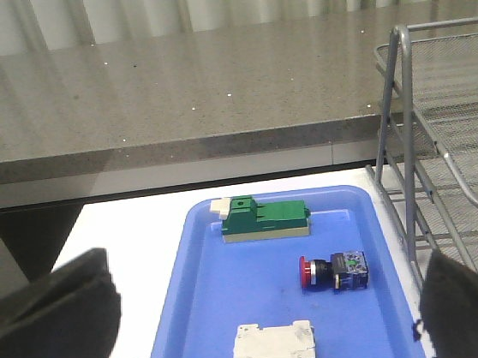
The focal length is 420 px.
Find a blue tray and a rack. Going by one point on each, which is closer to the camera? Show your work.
Blue tray: pixel (225, 286), depth ≈ 51.0 cm
Rack: pixel (465, 152), depth ≈ 41.6 cm
Compare the depths: 41.6 < 51.0
Answer: rack
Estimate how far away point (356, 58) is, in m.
0.838
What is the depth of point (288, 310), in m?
0.470
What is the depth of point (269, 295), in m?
0.491
